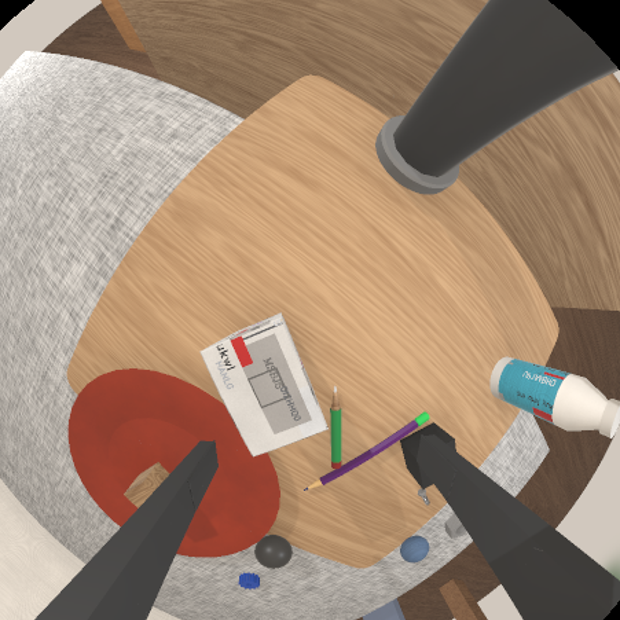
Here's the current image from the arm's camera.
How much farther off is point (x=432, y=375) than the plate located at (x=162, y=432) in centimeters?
3.2 centimeters
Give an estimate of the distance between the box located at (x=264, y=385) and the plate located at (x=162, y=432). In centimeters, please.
16.4 centimeters
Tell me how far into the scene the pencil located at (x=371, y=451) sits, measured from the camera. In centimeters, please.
22.2 centimeters
